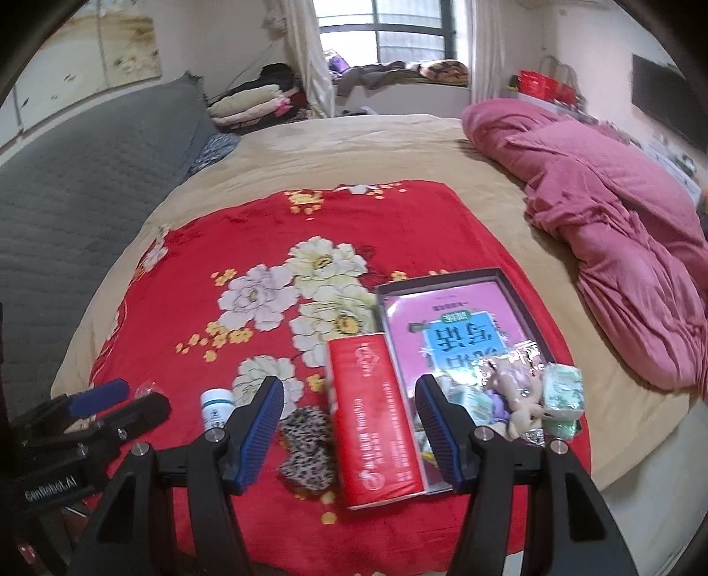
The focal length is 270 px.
The point at (x=240, y=511) appears at a camera distance of 23.1 cm.
The point at (x=503, y=219) appears at a camera distance of 58.2 cm.
The point at (x=328, y=419) appears at a camera distance of 29.3 cm.
The point at (x=474, y=457) appears at a camera distance of 6.8 cm.
